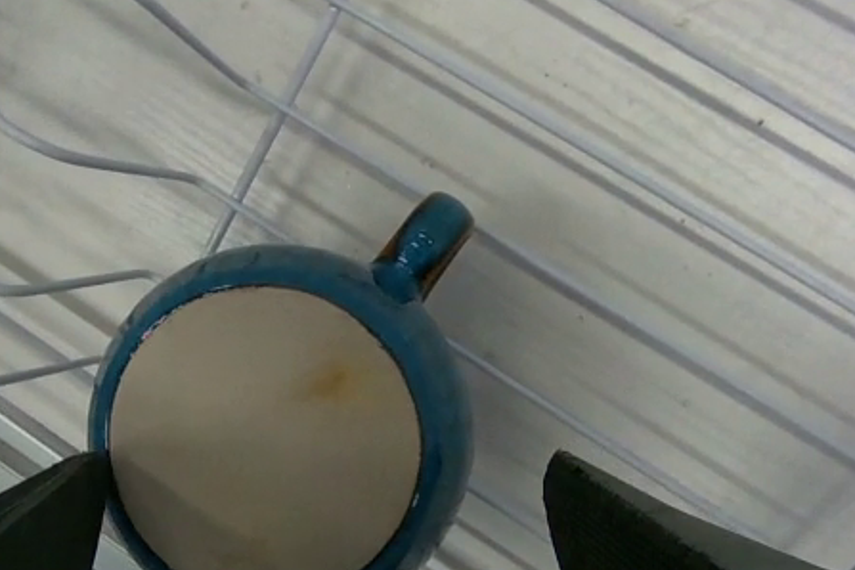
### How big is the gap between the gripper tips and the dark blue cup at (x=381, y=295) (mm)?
34 mm

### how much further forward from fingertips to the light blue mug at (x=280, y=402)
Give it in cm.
0.6 cm

